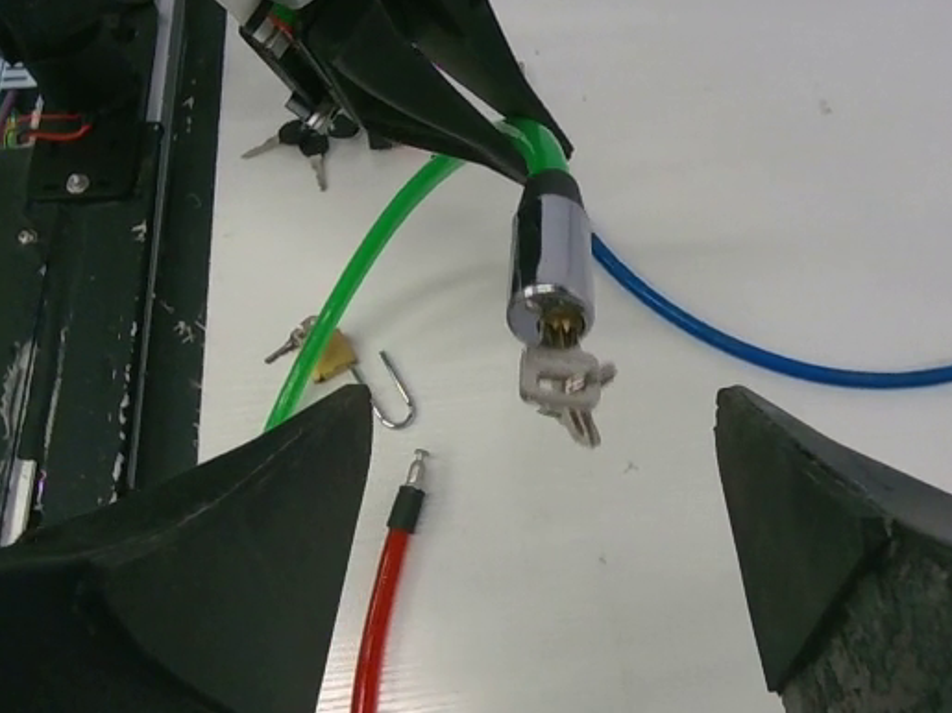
| left or right from the fingertips to the small key seen at (300, 333) | left |
| remaining stroke from the fingertips to the small key seen at (300, 333) | 8.5 inches |
